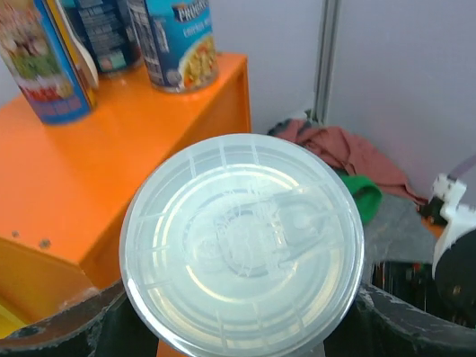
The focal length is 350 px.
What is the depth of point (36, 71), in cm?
33.1
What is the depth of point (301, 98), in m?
0.922
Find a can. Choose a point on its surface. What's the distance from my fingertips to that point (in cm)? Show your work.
Where the fingertips would meet: at (241, 260), depth ≈ 14.9 cm
Can: at (174, 35), depth ≈ 35.6 cm
Ahead = object depth - fingertip depth = 35.6 - 14.9 = 20.7 cm
Right of the fingertips ≈ -7.2 cm
Down from the fingertips ≈ -20.3 cm
Distance = sqrt(ahead^2 + right^2 + down^2) = sqrt(20.7^2 + (-7.2)^2 + (-20.3)^2) = 29.9 cm
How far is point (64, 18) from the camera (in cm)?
33.6
